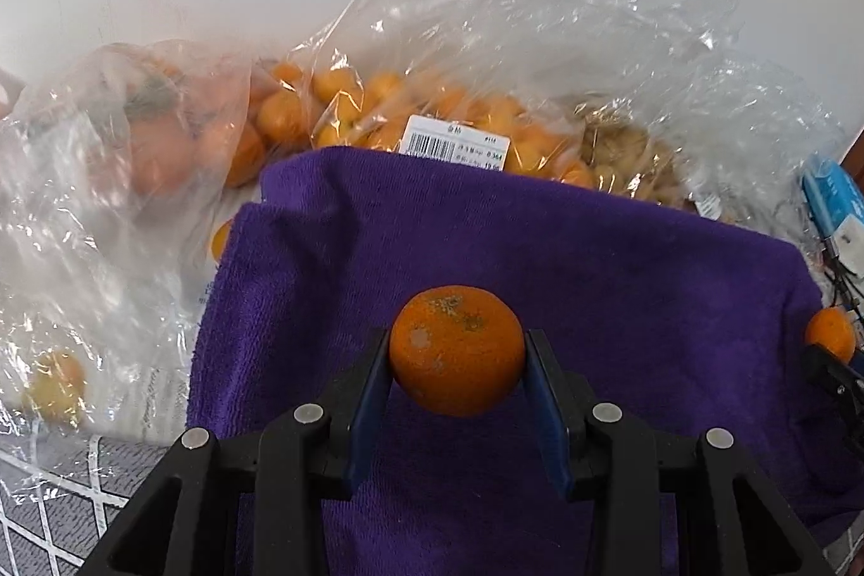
In the real world, how wide is the orange? -> 3.9 cm
Estimate the distance that separates the orange at pixel (457, 358) and the purple towel at pixel (526, 282). -> 9.5 cm
Which of the purple towel and the orange is at the greater distance from the camera? -> The purple towel
